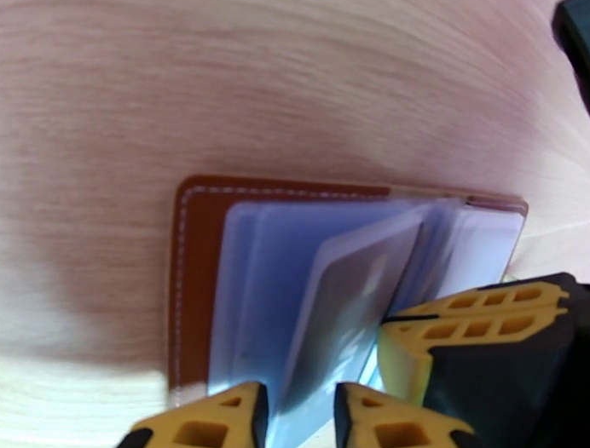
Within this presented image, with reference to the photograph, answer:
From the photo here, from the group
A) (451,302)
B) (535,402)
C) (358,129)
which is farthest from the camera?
(451,302)

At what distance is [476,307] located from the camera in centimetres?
10.4

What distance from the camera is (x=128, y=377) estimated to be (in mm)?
91

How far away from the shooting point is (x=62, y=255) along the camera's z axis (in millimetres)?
68

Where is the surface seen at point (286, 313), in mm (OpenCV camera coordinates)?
(-2, 25, 98)

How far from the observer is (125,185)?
69 millimetres

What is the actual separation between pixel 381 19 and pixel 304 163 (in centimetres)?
4.3

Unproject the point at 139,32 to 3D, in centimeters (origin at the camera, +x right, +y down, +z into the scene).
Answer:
(-3.0, -3.7, 5.7)

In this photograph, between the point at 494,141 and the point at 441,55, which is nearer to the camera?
the point at 441,55

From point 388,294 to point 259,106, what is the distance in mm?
76

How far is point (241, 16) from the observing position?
64 millimetres

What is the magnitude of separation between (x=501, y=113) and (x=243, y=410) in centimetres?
12.9

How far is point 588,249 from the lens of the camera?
0.279 metres

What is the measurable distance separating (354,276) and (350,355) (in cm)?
3.7

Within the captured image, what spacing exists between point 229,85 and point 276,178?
0.025 m

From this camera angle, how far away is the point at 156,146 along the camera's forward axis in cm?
6.9

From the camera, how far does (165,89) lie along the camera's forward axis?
0.213 feet

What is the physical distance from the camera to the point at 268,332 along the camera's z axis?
98 millimetres

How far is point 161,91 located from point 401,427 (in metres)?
0.090

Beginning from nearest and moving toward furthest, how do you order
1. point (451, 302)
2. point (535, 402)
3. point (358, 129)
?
1. point (535, 402)
2. point (358, 129)
3. point (451, 302)

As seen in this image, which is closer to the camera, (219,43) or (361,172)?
(219,43)

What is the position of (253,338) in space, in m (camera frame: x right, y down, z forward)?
(-0.012, 0.032, 0.097)
